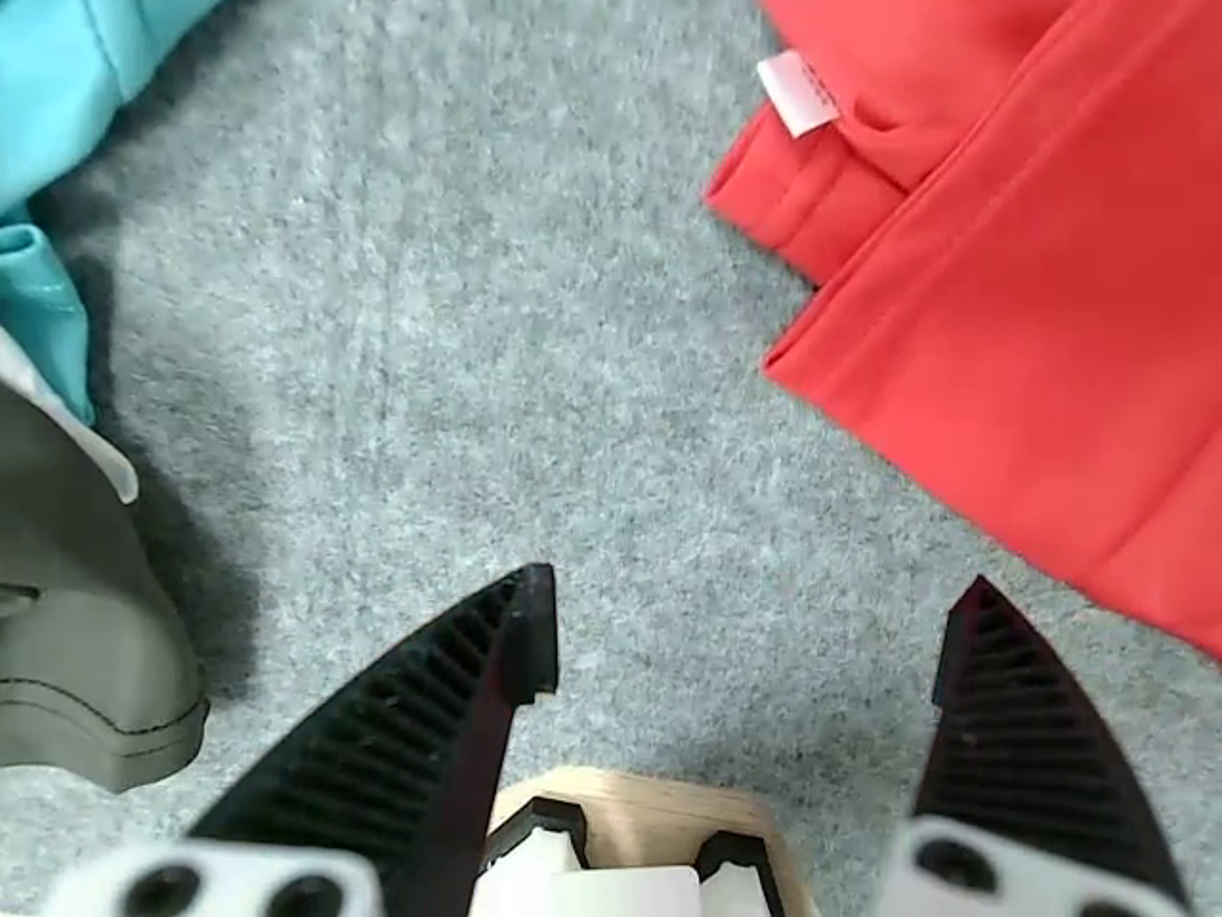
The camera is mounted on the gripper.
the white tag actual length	0.6 inches
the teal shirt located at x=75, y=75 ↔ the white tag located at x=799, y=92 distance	5.1 inches
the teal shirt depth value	5.9 inches
